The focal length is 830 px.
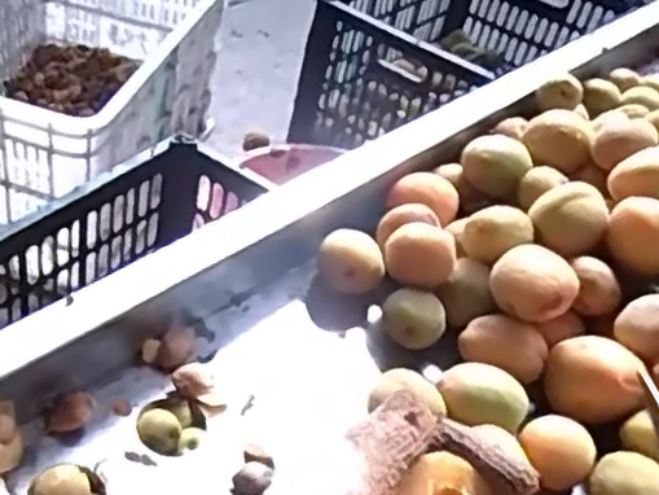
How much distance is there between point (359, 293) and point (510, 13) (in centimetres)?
119.9

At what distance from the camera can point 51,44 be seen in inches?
57.72

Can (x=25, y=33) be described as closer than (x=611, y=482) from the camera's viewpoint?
No

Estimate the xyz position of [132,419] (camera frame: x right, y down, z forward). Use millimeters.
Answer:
(-107, 93, 445)

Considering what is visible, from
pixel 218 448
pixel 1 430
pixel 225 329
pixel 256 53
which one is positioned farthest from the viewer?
pixel 256 53

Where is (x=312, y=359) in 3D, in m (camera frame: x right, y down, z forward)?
(-0.011, 0.068, 0.512)

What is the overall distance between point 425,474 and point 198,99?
3.744 ft

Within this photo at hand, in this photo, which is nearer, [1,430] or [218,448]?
[1,430]

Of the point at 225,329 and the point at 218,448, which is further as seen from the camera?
the point at 225,329

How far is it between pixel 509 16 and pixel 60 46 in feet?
2.748

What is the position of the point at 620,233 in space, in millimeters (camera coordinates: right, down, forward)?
(170, -9, 529)

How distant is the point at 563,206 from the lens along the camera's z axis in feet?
1.731

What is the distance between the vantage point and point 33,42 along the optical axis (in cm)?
147.9

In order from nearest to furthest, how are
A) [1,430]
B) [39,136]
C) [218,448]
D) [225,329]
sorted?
[1,430] → [218,448] → [225,329] → [39,136]

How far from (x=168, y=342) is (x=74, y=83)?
1.071 m

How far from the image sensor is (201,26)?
1.211 meters

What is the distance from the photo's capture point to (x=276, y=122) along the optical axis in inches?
61.49

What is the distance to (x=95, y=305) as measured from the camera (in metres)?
0.435

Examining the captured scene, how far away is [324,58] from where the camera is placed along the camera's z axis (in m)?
1.371

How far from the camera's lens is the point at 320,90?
140.2cm

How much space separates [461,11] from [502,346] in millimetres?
1227

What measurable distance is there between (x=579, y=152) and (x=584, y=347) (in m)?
0.171

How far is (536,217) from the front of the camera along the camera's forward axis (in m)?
0.536
